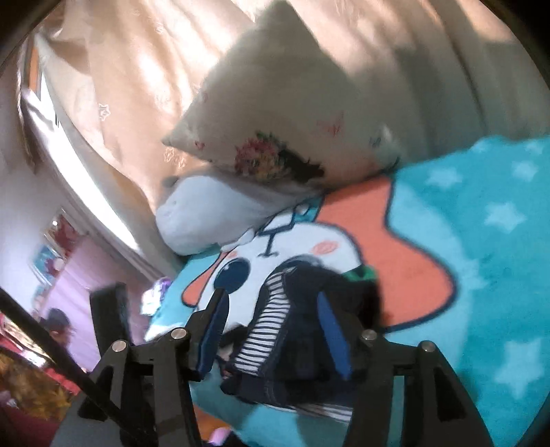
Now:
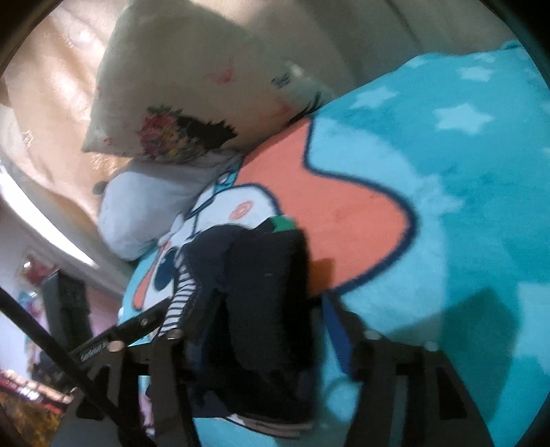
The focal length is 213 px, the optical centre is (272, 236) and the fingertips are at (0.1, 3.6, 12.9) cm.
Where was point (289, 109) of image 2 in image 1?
[374, 166]
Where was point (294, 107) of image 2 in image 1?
[378, 165]
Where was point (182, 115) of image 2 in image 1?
[286, 148]
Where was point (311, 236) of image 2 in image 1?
[384, 285]
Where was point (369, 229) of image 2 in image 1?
[427, 289]
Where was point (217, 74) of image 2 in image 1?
[327, 122]
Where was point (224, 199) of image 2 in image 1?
[305, 231]
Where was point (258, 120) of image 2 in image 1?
[347, 170]
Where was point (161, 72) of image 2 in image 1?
[277, 104]
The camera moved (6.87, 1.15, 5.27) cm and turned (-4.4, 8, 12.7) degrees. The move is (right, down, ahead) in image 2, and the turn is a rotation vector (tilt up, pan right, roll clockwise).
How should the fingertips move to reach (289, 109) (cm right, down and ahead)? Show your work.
In image 1: (374, 166)
Lens distortion: too large to triangulate
Depth by eye ≈ 26.6 cm
Right of the camera ≈ 2.4 cm
Down from the camera ≈ -18.3 cm
From the fingertips = (right, down, depth) - fingertips = (2.4, -18.3, 26.6) - (0.1, 3.6, 12.9) = (2.3, -21.9, 13.7) cm
Between the fingers? no
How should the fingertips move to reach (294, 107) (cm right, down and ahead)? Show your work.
In image 1: (378, 165)
Lens distortion: too large to triangulate
Depth by eye ≈ 26.4 cm
Right of the camera ≈ 3.1 cm
Down from the camera ≈ -18.6 cm
From the fingertips = (right, down, depth) - fingertips = (3.1, -18.6, 26.4) - (0.1, 3.6, 12.9) = (3.0, -22.2, 13.5) cm
Between the fingers? no
